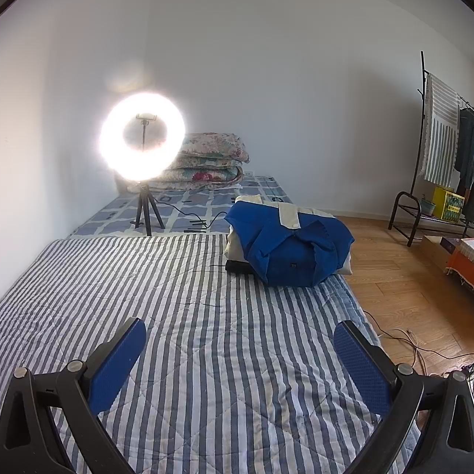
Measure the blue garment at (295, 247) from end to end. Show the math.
True span ~ 29.2 cm
Edge pixels: (229, 231), (350, 261)
Span in the image = sqrt((350 - 229)**2 + (261 - 231)**2) = 125 px
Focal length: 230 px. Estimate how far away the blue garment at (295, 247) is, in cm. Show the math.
Depth = focal length * true span / span in the image = 230 * 29.2 / 125 = 53.7 cm
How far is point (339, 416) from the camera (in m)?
0.244
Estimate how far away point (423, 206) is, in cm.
137.9
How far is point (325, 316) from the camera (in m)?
0.429
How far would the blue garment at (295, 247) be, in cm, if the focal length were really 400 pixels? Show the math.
Depth = focal length * true span / span in the image = 400 * 29.2 / 125 = 93.4 cm
